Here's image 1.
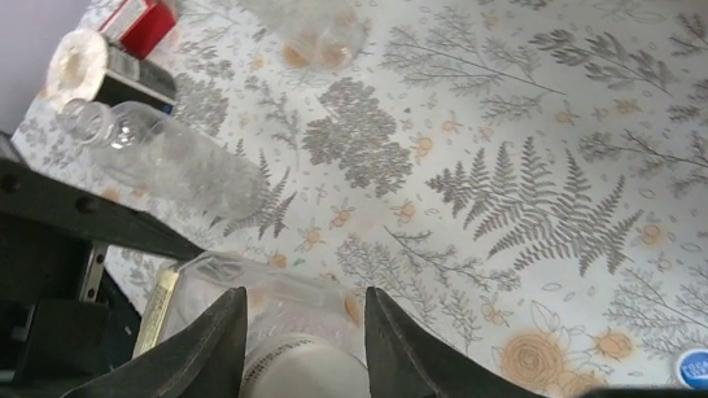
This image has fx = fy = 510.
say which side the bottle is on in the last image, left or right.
Left.

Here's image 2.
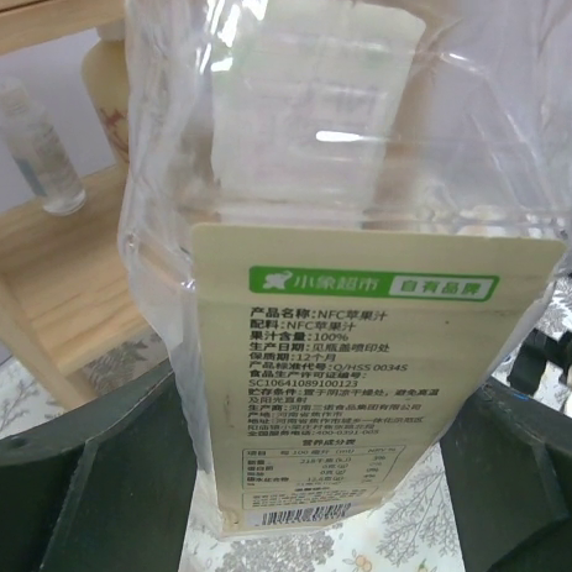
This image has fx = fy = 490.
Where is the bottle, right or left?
Left.

